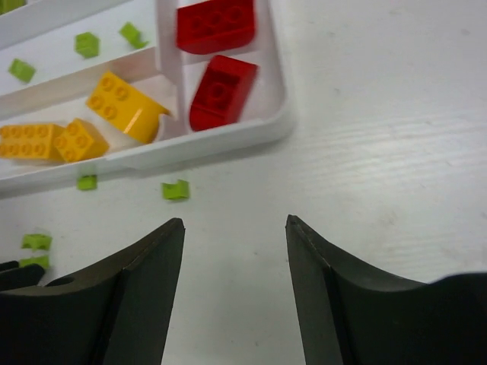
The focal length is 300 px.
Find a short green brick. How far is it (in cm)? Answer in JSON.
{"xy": [87, 42], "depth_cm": 26.7}
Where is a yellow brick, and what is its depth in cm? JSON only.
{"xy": [116, 100], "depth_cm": 21.6}
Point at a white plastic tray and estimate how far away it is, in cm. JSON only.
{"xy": [168, 74], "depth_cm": 22.5}
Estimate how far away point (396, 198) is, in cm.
19.7
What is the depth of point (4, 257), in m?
0.289
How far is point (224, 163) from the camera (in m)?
0.234
